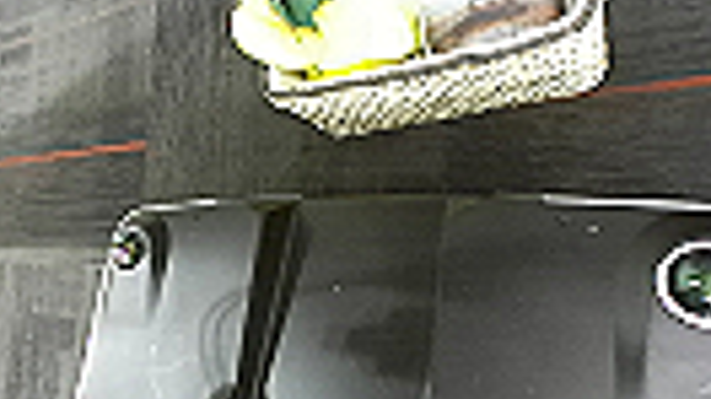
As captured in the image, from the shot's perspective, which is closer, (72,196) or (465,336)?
(465,336)

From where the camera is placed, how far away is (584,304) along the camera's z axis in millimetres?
321

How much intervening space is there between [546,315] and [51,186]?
1.162 m

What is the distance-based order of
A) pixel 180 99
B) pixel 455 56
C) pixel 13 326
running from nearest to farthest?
pixel 455 56 < pixel 180 99 < pixel 13 326

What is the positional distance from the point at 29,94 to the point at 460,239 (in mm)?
1265

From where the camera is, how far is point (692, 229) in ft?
0.994

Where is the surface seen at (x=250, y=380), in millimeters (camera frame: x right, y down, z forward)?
(-102, 175, 446)

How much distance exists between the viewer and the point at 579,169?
0.593 m

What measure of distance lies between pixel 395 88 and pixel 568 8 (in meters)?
0.210

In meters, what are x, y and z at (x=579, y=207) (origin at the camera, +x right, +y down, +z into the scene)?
(0.161, 0.006, 0.343)

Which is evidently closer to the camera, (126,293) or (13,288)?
(126,293)

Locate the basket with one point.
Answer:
[444, 88]

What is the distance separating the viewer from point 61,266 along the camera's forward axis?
104.5 cm

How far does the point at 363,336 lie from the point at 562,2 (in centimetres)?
43.4

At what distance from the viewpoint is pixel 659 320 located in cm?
29.8

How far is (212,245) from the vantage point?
1.619ft

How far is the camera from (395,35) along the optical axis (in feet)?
1.838

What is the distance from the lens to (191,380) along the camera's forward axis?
1.510 feet
